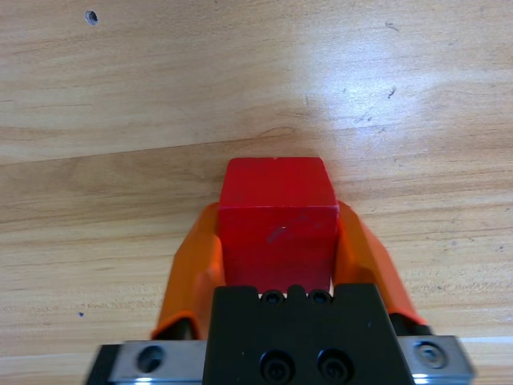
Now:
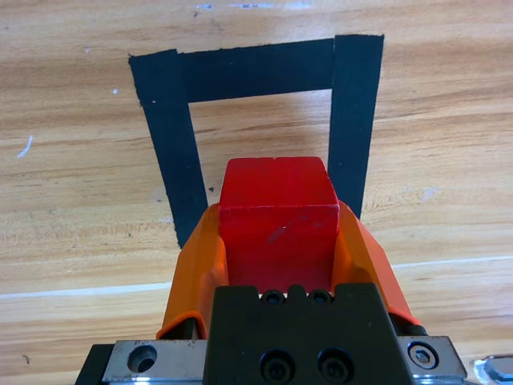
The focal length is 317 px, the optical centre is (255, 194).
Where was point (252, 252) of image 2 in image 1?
moved
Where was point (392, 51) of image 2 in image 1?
out of view
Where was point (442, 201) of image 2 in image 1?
out of view
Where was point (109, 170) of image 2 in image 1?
out of view
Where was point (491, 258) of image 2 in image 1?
out of view
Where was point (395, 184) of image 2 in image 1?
out of view
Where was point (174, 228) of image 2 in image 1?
out of view
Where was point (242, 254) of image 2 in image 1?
moved
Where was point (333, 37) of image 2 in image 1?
out of view
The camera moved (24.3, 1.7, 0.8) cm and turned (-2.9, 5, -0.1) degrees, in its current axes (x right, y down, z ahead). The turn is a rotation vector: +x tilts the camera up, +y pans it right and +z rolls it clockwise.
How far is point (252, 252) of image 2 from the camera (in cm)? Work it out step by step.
In image 1: it moved, so can't triangulate
Depth by eye ~ 11.2 cm
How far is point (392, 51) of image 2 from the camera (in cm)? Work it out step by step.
In image 1: out of view, so can't triangulate
Depth by eye ~ 12.8 cm
